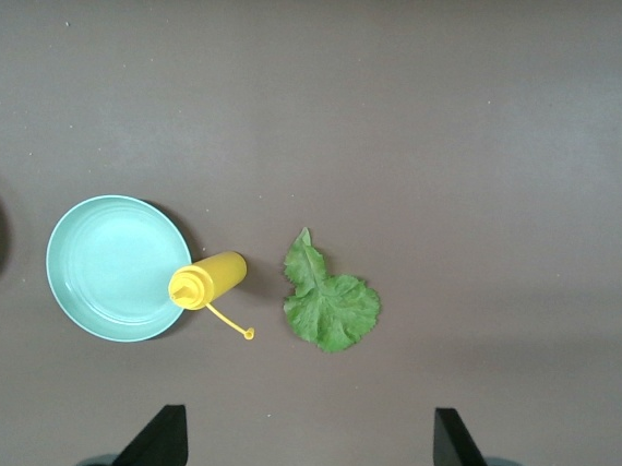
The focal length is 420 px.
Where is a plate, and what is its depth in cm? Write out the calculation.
Location: (115, 251)
Endpoints: (104, 338), (128, 198)
Apparent size = √((128 − 104)² + (338 − 198)²) = 142 px
Actual size ≈ 19.6 cm
Distance from the camera = focal length × actual size / apparent size = 420 × 19.6 / 142 = 58.0 cm
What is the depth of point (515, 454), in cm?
60.7
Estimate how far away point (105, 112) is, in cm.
55.1
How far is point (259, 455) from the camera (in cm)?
62.3
